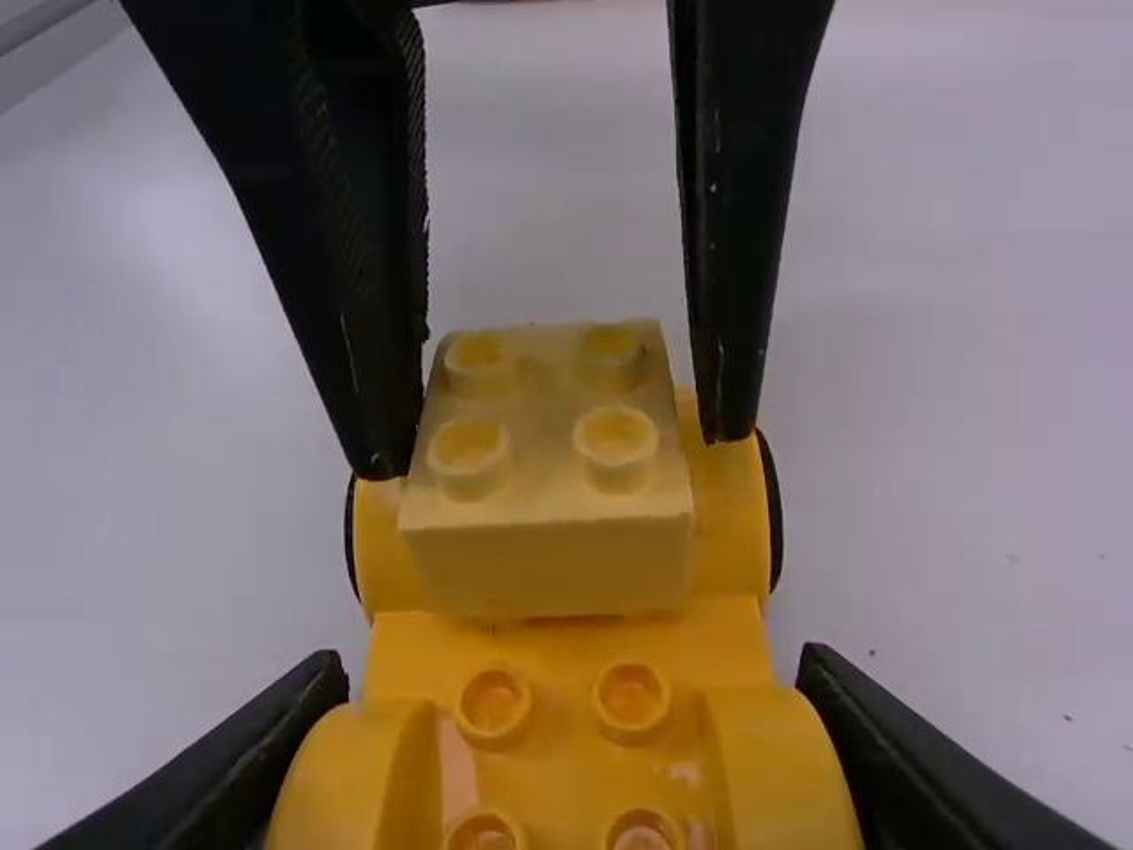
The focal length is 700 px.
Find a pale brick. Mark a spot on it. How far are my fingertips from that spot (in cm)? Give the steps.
Where the fingertips would meet: pixel (573, 687), depth ≈ 9.5 cm
Pale brick: pixel (546, 548), depth ≈ 7.9 cm
Ahead = object depth − fingertip depth = 7.9 − 9.5 = -1.6 cm
Right of the fingertips ≈ -0.3 cm
Down from the fingertips ≈ -2.2 cm
Total distance = √(ahead² + right² + down²) = √((-1.6)² + (-0.3)² + (-2.2)²) = 2.7 cm
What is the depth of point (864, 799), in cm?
7.2
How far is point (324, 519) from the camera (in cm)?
13.1
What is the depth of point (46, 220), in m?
0.22
